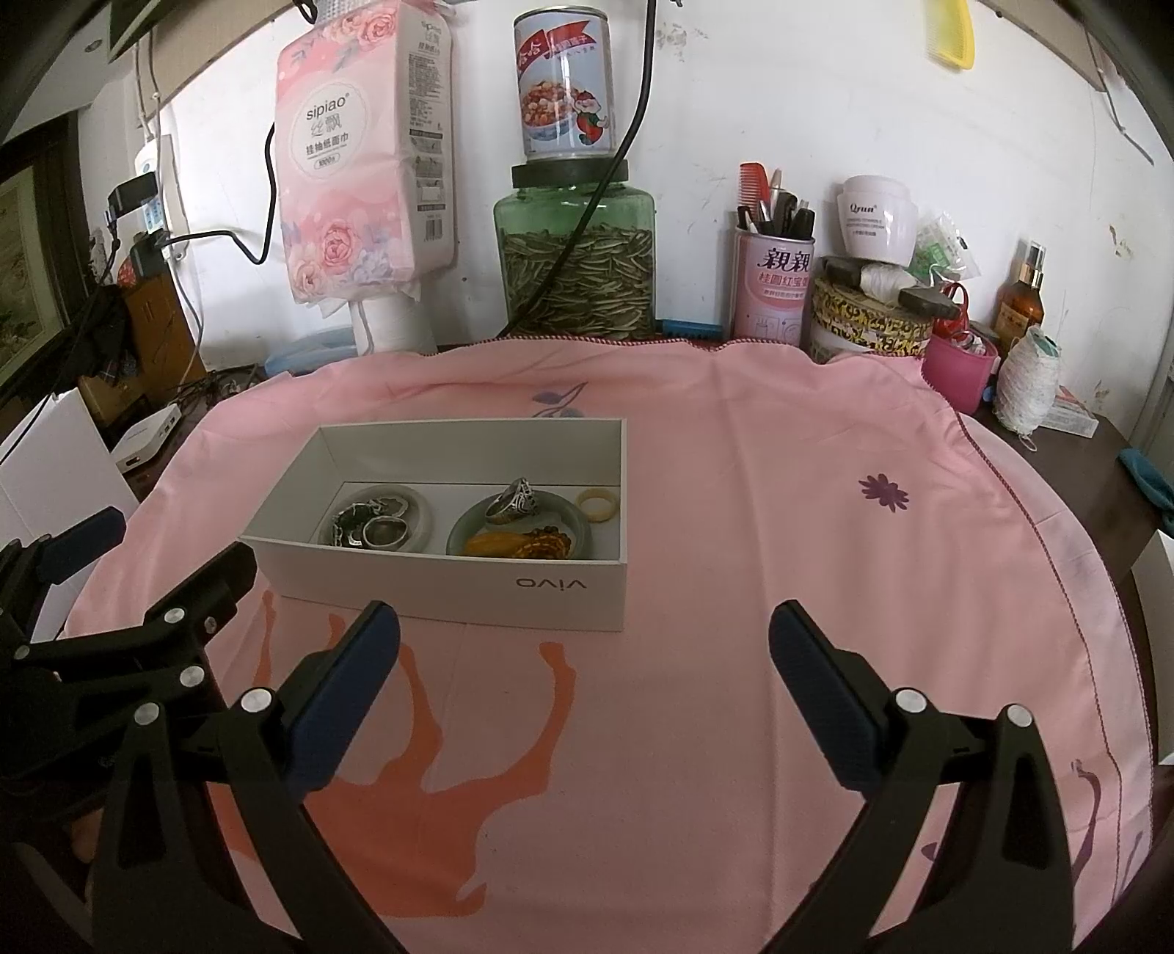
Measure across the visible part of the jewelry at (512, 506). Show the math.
Physical size ≈ 2.6 cm
Endpoints: (491, 523), (533, 490)
Apparent size = sqrt((533 - 491)^2 + (523 - 490)^2) = 53 px
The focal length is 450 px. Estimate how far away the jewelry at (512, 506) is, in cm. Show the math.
Depth = focal length * physical size / apparent size = 450 * 2.6 / 53 = 22.1 cm
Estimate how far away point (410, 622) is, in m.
0.19
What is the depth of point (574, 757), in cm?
14.3
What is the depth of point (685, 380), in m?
0.32
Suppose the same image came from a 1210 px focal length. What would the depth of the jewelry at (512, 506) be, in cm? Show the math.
Depth = focal length * physical size / apparent size = 1210 * 2.6 / 53 = 59.4 cm
